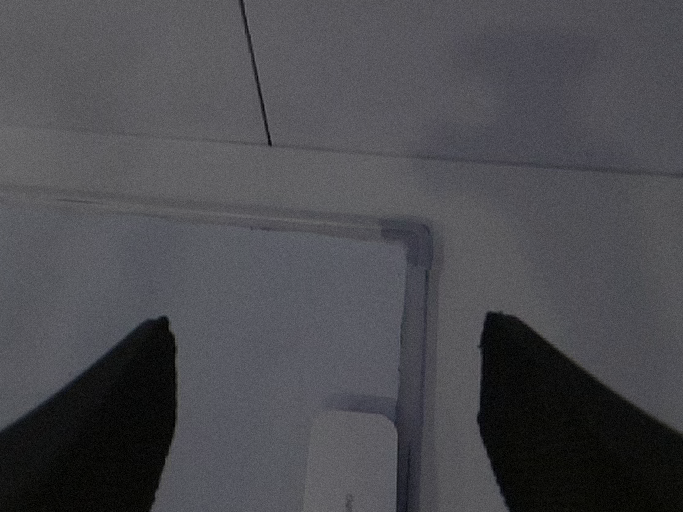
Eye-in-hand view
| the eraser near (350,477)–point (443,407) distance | 0.098 m |
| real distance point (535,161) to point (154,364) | 0.532 m |
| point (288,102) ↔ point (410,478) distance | 0.334 m |
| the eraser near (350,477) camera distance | 0.416 m |
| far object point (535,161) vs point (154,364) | point (535,161) |
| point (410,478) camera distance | 0.443 m |
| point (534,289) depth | 0.518 m |
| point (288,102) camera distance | 0.548 m |
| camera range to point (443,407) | 0.472 m |
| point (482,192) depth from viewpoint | 0.570 m |
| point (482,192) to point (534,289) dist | 0.107 m |
